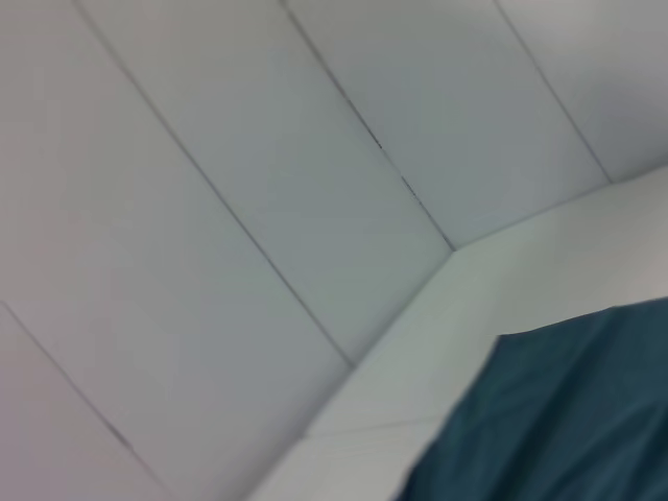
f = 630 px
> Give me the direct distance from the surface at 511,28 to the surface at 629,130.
That's roughly 261 millimetres.
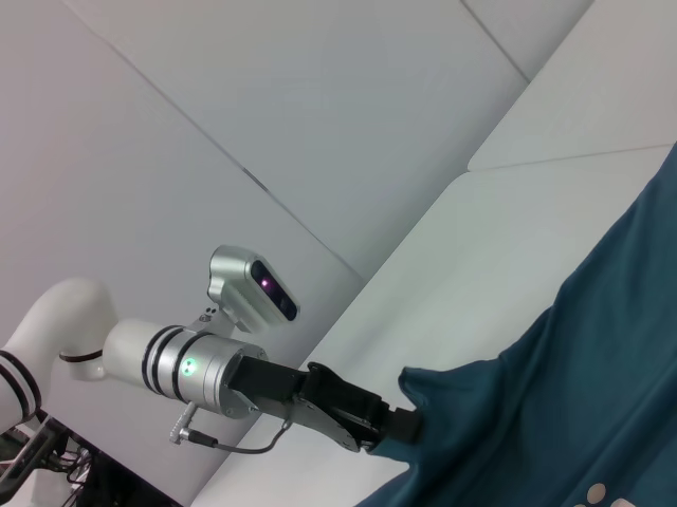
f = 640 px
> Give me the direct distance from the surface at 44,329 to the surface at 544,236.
That's roughly 478 millimetres.
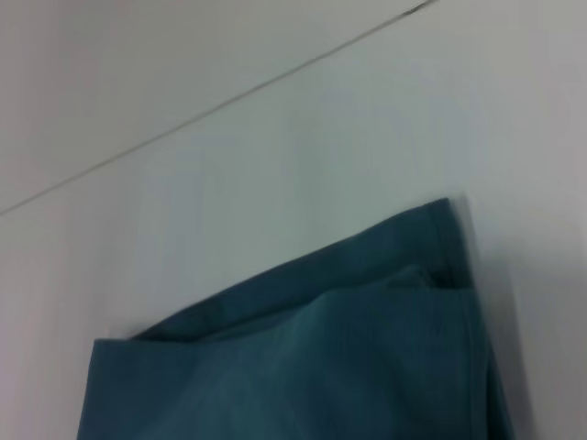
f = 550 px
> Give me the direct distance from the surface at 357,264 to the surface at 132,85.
That's roughly 295 millimetres.
